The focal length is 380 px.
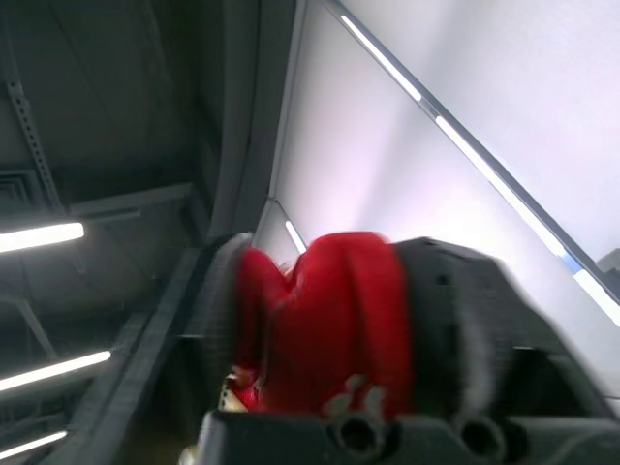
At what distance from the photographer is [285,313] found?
0.078 meters

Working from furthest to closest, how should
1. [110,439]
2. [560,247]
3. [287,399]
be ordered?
[560,247] → [287,399] → [110,439]

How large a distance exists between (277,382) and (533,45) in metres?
0.965

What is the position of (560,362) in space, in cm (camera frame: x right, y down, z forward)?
(4.2, 2.2, 6.4)

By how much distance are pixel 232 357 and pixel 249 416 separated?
0.024 metres

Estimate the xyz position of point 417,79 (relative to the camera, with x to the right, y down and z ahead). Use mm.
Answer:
(293, -429, 1062)

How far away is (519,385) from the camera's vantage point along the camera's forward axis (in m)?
0.067

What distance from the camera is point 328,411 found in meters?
0.076

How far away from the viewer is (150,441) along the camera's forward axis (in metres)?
0.063

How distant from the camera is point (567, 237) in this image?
82.9 cm

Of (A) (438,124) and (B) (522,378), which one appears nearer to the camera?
(B) (522,378)

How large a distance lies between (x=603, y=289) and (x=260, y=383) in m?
0.952

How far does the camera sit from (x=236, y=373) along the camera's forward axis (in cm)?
8.2

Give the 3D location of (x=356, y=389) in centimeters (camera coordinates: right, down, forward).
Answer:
(0.9, 3.1, 7.4)

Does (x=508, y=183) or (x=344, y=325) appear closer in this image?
(x=344, y=325)

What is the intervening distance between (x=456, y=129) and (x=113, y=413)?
1054 mm

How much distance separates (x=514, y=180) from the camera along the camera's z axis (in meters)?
0.890

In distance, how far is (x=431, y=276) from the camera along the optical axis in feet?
0.247

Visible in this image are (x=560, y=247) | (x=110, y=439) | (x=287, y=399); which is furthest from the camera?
(x=560, y=247)

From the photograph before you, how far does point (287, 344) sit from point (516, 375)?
0.043 meters

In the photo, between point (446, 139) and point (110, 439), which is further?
point (446, 139)

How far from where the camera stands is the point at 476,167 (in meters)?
0.969

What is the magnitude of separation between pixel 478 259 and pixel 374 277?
2.1 centimetres
